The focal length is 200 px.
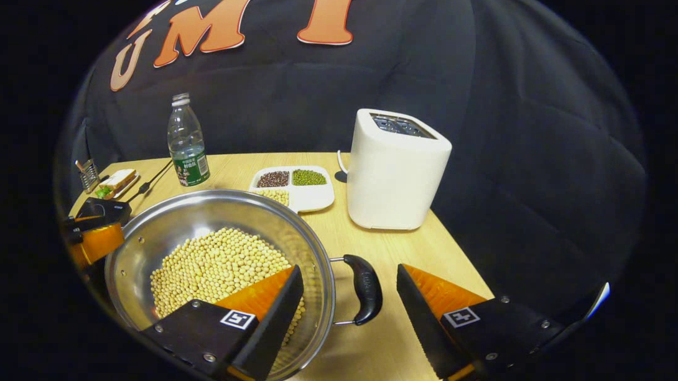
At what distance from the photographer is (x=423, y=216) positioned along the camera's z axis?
300mm

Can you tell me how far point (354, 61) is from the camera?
19.68 inches

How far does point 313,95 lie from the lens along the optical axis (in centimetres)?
55.4

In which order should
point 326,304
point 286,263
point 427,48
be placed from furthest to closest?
1. point 427,48
2. point 286,263
3. point 326,304

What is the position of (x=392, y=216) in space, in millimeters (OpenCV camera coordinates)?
(82, 46, 294)

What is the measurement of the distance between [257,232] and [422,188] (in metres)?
0.240

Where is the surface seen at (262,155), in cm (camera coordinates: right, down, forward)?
(-22.8, -11.8, 55.4)

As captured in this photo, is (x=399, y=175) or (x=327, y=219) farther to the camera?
(x=327, y=219)

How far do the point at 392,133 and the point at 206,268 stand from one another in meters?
0.315

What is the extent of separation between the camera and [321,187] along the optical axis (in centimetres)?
40.2

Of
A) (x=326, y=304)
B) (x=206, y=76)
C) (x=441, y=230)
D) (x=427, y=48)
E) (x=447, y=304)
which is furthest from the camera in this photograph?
(x=427, y=48)

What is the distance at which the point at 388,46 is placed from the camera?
1.554ft

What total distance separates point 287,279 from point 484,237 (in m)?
0.717

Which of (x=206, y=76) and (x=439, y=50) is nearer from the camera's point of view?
(x=206, y=76)

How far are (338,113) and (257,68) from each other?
0.318 meters

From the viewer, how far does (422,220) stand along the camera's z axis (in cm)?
30.6

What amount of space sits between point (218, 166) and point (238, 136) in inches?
6.65

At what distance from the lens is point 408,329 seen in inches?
6.44

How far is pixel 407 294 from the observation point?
11.2 centimetres

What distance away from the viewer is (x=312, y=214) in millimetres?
345

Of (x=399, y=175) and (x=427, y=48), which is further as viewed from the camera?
(x=427, y=48)

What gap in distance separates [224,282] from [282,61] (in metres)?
0.624

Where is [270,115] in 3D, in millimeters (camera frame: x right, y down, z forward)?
(-221, -266, 564)
